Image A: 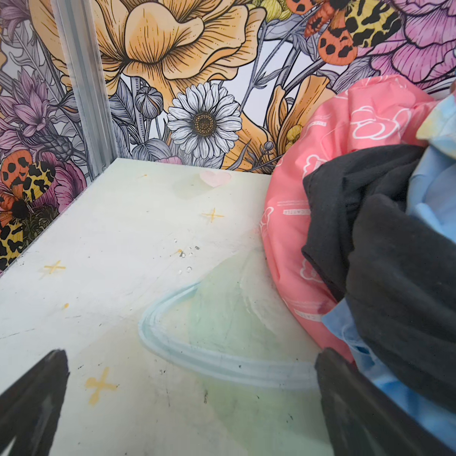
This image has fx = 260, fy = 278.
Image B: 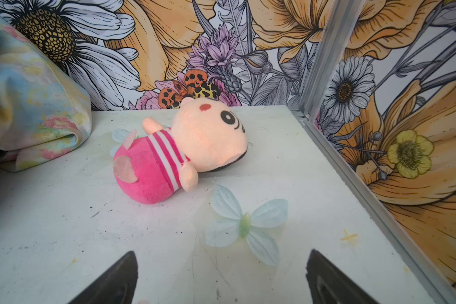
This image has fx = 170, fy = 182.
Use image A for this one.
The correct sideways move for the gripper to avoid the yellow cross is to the right.
